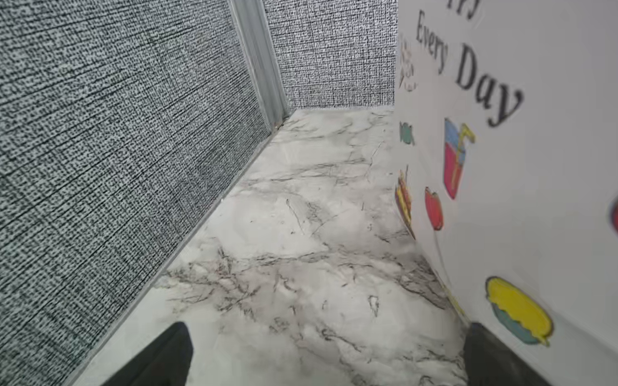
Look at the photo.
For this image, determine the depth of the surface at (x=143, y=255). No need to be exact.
About 14 inches.
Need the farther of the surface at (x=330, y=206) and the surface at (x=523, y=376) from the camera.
The surface at (x=330, y=206).
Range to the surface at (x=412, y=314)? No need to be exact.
About 8 inches.
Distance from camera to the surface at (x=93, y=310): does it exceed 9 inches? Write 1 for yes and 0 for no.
1
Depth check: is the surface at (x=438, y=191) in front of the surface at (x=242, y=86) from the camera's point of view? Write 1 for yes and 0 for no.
1
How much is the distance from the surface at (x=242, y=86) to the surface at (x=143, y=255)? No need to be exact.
About 12 inches.
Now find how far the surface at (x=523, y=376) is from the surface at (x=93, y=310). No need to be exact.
About 14 inches.
